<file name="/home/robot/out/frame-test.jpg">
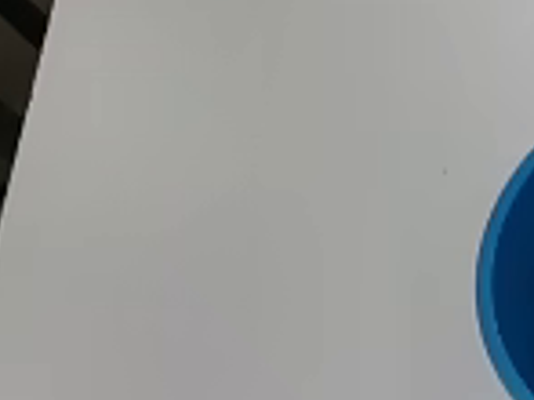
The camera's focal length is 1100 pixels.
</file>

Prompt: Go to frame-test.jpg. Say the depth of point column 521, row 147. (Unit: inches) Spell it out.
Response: twenty-two inches

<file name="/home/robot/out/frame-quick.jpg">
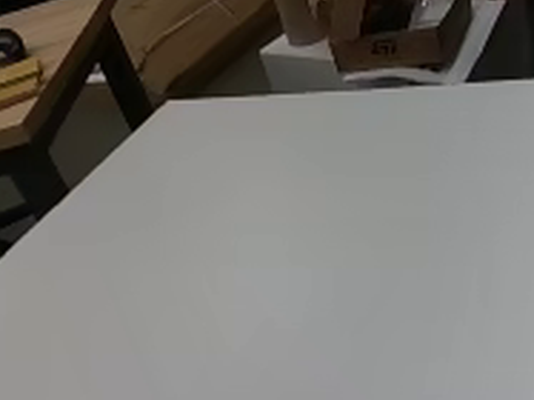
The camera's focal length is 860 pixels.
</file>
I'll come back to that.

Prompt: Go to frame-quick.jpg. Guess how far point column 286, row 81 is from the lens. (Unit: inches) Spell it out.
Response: sixty-nine inches

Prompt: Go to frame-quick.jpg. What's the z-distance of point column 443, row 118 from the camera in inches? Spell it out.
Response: twenty-four inches

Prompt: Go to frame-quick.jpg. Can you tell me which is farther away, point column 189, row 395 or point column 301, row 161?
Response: point column 301, row 161

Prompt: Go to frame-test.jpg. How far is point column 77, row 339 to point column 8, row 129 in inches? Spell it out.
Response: thirty-seven inches

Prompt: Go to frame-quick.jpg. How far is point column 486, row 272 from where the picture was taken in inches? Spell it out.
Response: eighteen inches

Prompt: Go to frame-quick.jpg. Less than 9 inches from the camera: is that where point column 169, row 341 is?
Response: nope

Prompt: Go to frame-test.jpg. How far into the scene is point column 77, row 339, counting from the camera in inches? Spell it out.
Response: twenty-six inches

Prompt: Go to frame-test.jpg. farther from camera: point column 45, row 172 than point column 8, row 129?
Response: nope

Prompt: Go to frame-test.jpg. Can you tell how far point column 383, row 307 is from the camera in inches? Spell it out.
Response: twenty-two inches

